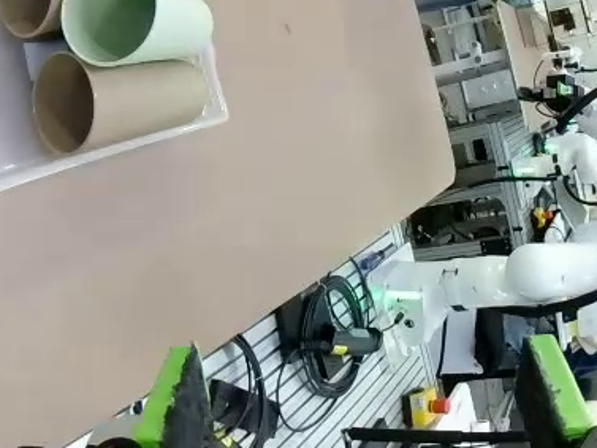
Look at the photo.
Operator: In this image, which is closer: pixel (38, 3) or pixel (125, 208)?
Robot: That would be pixel (38, 3).
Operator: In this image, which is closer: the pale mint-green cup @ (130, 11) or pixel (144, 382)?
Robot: That would be the pale mint-green cup @ (130, 11).
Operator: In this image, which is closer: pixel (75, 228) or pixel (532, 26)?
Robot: That would be pixel (75, 228).
